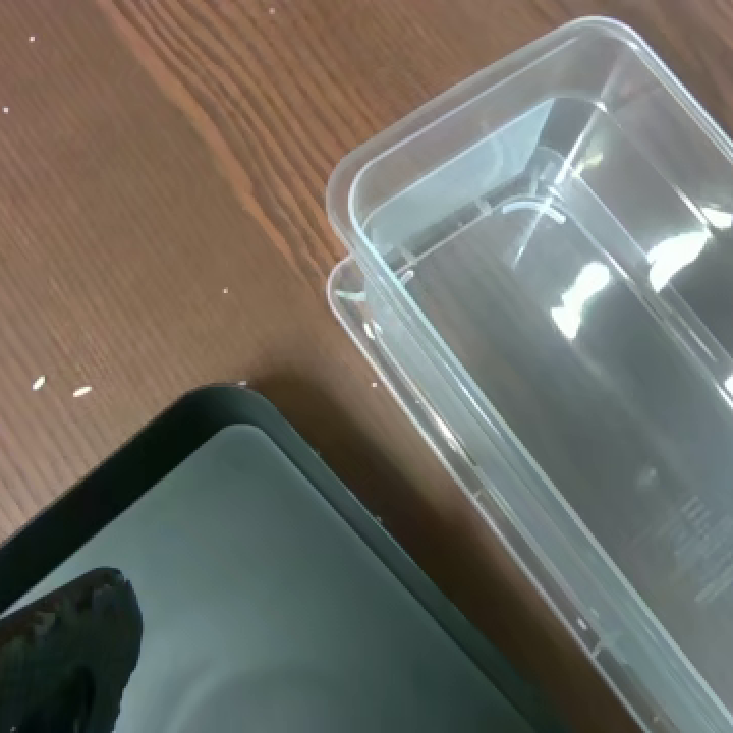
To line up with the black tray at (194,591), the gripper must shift left.
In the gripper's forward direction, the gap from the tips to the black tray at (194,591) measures 0.131 meters.
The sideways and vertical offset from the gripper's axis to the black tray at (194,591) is 0.101 meters left and 0.129 meters down.
